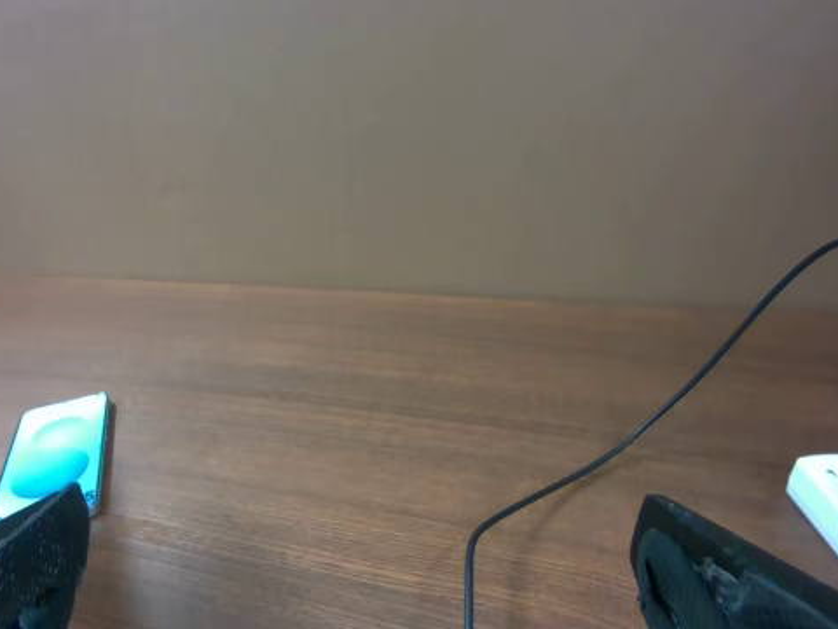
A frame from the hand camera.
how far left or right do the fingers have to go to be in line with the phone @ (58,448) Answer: Left 223 mm
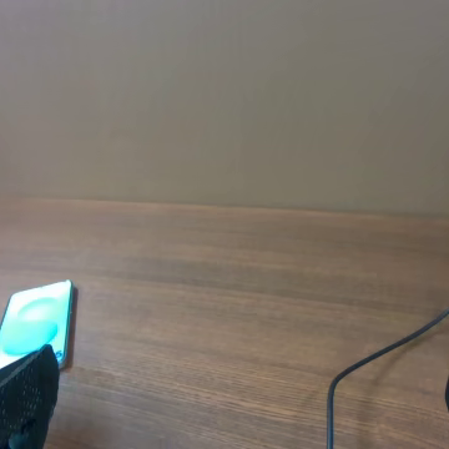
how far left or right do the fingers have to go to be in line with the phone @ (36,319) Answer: Left 223 mm
